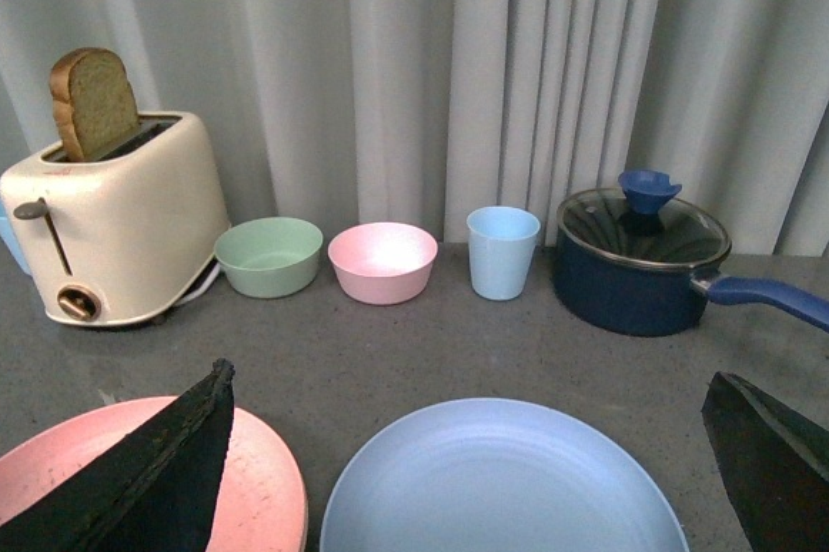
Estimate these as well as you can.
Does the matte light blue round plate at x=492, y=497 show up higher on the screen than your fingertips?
No
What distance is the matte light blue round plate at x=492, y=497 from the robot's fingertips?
Approximately 320 millimeters
